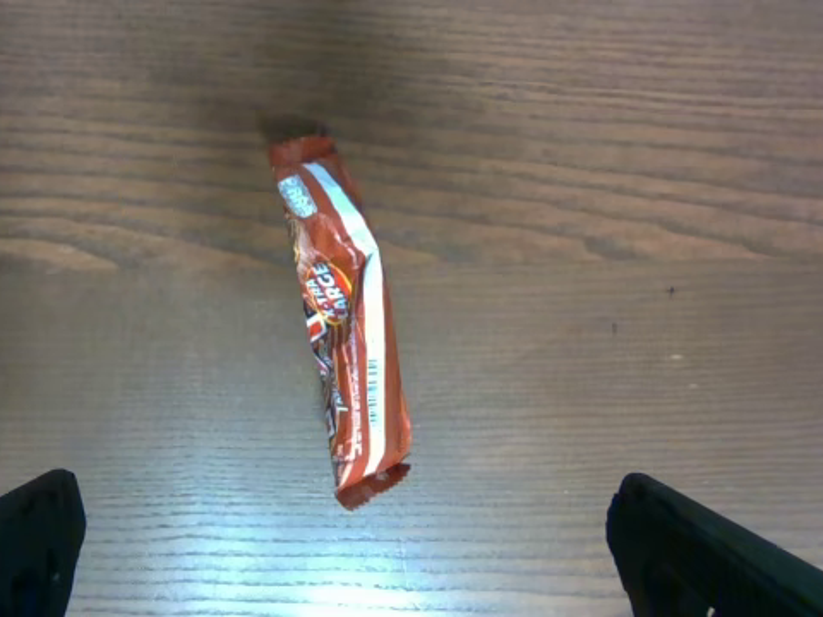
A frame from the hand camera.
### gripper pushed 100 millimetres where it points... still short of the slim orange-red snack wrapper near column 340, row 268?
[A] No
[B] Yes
B

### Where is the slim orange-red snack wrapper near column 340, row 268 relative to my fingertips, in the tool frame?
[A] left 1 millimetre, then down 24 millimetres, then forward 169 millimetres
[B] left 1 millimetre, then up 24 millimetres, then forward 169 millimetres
A

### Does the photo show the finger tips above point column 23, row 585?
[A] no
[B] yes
B

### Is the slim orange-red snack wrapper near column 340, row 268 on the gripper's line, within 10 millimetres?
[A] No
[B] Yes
A

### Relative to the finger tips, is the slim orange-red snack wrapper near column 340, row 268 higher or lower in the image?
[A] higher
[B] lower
A

